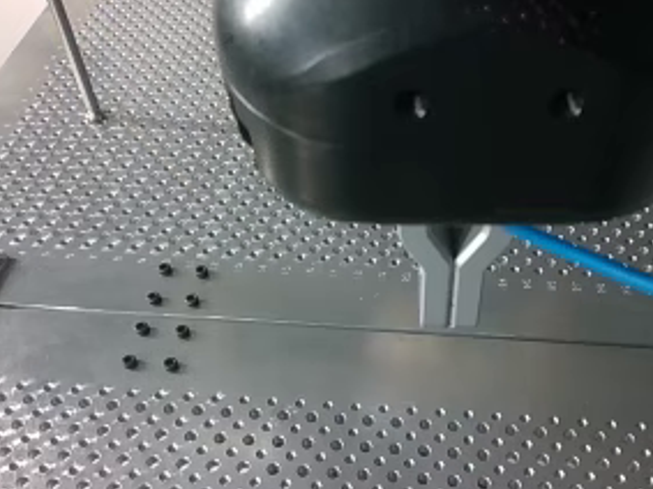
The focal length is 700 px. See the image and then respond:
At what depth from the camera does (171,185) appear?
2.176 ft

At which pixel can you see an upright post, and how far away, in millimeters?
(72,47), 679 millimeters

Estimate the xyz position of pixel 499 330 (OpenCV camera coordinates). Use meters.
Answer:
(0.134, 0.067, 0.530)

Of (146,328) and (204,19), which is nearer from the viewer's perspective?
(146,328)

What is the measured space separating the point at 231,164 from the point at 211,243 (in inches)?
4.00

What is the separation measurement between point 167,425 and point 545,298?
0.302m

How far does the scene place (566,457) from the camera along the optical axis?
455mm

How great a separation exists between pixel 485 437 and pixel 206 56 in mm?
536

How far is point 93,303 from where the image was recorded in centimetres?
57.2

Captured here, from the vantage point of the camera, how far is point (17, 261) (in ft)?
1.991

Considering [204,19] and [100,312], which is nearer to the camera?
[100,312]

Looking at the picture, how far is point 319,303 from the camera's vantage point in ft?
1.835

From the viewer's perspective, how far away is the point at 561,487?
17.37 inches

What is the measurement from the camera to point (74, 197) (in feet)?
2.163

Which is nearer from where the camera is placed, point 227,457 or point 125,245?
point 227,457

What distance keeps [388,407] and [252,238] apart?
0.201m

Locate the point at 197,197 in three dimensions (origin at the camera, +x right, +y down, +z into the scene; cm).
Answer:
(-11.6, -4.2, 65.2)

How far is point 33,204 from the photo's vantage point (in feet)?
2.150
